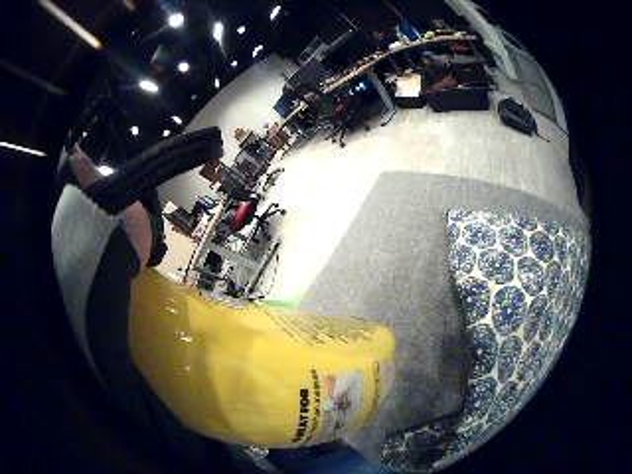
Seen from the camera, the point at <354, 275> lies further off than the point at <370, 293> by about 3.2 cm.
Seen from the camera, the point at <230, 125> lies further off than the point at <249, 269> by about 163.1 cm.
Seen from the camera, the point at <188, 182> lies further off than the point at <407, 334> by about 384.5 cm.
Seen from the camera, the point at <441, 208> lies at a depth of 18.1 cm.
The segment joining the point at <441, 208> and the point at <354, 275> has a length of 17.0 cm.
